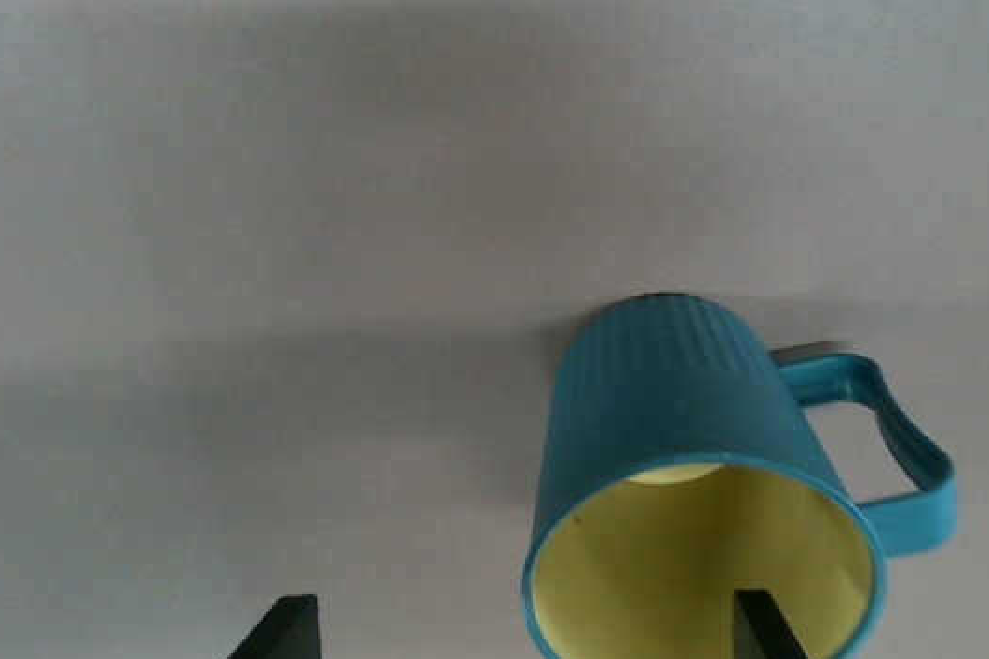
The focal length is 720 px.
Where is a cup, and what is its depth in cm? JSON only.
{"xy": [691, 488], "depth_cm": 25.2}
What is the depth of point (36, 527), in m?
0.28
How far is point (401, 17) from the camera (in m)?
0.20
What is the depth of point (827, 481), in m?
0.15
